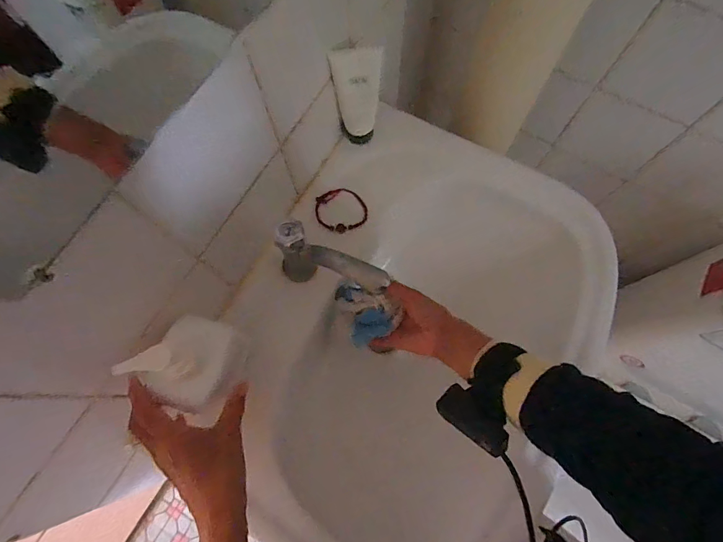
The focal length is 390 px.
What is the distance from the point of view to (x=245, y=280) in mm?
498

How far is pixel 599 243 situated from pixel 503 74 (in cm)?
36.7

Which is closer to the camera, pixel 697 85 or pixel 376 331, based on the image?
pixel 376 331

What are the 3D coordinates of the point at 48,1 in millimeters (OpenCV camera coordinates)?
(-587, -505, 738)

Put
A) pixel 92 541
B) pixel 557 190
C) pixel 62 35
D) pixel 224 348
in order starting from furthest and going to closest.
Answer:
pixel 92 541
pixel 62 35
pixel 557 190
pixel 224 348

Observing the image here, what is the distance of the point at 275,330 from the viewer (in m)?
0.51

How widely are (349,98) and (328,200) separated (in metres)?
0.13

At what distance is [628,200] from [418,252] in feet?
1.61

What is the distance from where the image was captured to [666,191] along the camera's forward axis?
68.8 cm

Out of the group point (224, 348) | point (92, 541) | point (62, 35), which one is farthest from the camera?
point (92, 541)

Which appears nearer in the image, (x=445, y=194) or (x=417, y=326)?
(x=417, y=326)

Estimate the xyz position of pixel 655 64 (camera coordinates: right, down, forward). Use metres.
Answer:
(0.436, -0.306, 0.584)

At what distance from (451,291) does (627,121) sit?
457mm

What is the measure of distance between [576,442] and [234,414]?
0.29m

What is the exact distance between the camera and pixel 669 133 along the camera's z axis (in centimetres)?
63.0

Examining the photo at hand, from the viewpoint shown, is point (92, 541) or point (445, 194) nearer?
point (445, 194)

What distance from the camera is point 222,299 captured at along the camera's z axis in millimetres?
476

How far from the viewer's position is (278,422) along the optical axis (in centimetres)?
47.5

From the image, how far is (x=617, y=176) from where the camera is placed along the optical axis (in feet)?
2.45

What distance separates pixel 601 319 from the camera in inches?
18.51

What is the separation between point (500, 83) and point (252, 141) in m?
0.52

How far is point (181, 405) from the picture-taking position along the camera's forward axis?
0.34 metres

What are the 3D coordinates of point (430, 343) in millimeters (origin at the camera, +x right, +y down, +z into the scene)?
(78, 83, 447)
